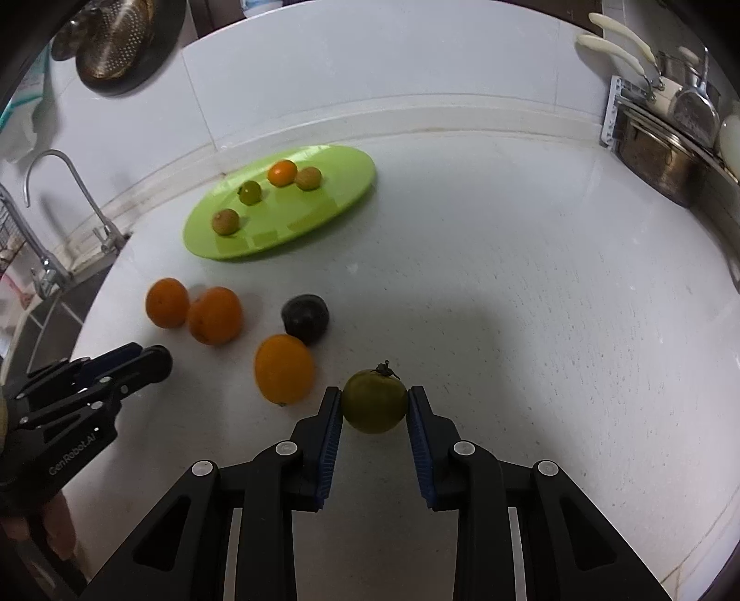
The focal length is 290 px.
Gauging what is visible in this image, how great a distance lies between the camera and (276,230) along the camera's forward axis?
0.232m

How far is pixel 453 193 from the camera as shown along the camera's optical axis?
0.809 feet

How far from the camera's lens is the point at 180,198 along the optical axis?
36.1 cm

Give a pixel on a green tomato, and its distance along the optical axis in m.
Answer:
(373, 401), 0.105 m

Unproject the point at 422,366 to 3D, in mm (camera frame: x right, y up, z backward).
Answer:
(26, -27, -151)

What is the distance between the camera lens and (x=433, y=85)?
309 mm

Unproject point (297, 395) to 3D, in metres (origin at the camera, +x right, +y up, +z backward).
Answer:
(-0.038, -0.039, -0.135)

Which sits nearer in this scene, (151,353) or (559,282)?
(151,353)

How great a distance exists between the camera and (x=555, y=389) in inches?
5.17

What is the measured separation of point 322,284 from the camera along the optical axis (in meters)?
0.196

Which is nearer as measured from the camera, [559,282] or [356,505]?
[356,505]

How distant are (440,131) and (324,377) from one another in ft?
1.310

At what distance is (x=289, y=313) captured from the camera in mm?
156

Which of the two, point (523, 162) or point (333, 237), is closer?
point (333, 237)

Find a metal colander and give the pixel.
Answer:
[115, 41]

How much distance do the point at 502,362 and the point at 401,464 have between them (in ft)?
0.255

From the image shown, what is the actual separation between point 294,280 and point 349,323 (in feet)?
0.196

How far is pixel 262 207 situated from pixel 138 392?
0.707 ft

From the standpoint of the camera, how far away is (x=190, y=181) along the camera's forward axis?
0.361m
